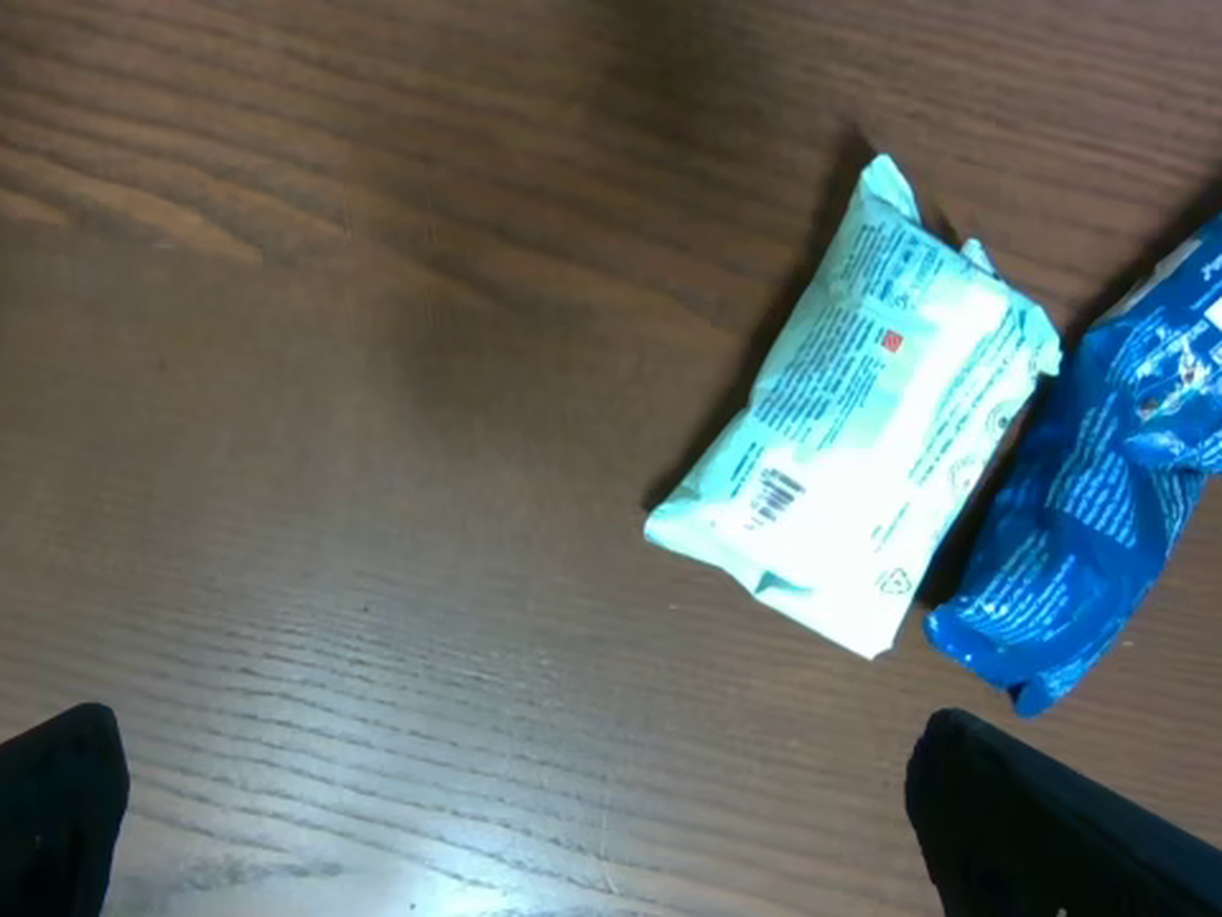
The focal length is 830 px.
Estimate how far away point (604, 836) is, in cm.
26.3
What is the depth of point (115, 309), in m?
0.26
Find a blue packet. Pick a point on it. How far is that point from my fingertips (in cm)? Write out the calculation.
Where the fingertips would meet: at (504, 754), depth: about 9.5 cm
Blue packet: at (1200, 352), depth: about 24.3 cm
Forward = object depth - fingertip depth = 24.3 - 9.5 = 14.8 cm
Right of the fingertips: about 20.5 cm
Down from the fingertips: about -6.6 cm
Total distance = sqrt(forward^2 + right^2 + down^2) = sqrt(14.8^2 + 20.5^2 + (-6.6)^2) = 26.1 cm
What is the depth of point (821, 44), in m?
0.27
